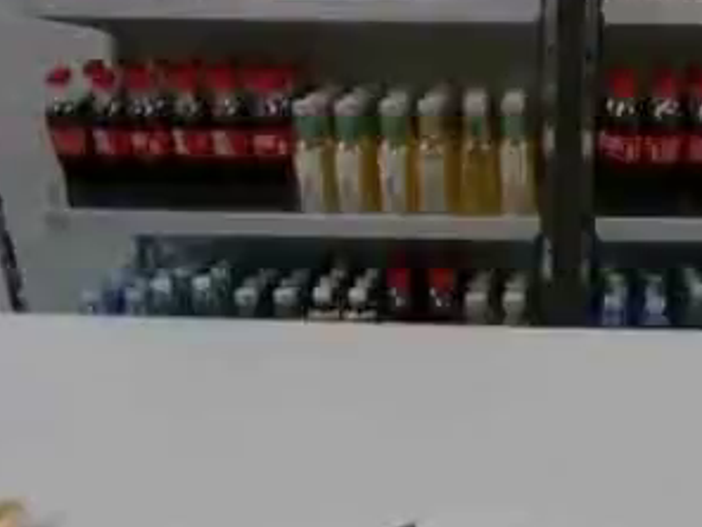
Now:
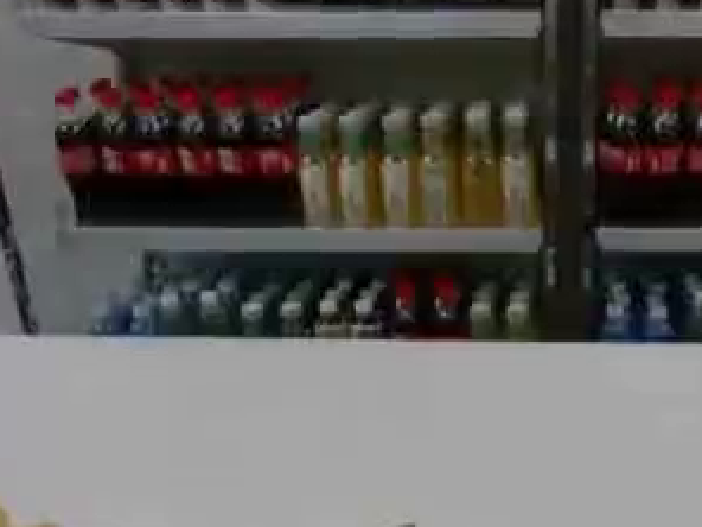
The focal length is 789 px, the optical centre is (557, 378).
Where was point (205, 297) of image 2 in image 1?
[198, 282]
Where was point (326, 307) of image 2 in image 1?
[319, 294]
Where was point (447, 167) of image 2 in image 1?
[444, 154]
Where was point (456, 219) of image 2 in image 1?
[453, 207]
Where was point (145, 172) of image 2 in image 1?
[138, 153]
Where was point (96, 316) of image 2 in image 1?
[87, 299]
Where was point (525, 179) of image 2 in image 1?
[523, 167]
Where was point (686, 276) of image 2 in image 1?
[685, 269]
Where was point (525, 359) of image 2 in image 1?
[522, 346]
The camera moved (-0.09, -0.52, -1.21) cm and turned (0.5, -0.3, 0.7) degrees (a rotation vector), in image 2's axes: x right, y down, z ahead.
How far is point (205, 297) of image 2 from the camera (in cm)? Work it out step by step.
Match in image 1: (198, 282)
Lens distortion: small
With the camera's turn undone = (198, 282) rotated by (-0.5, 0.3, -0.7) degrees = (202, 294)
Disparity in x = 202 - 205 = -3 px, too small to triangulate
Depth by eye ≈ 147.2 cm
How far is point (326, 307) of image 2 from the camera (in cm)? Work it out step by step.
Match in image 1: (319, 294)
Lens distortion: small
With the camera's turn undone = (319, 294) rotated by (-0.5, 0.3, -0.7) degrees = (323, 304)
Disparity in x = 323 - 326 = -3 px, too small to triangulate
Depth by eye ≈ 147.4 cm
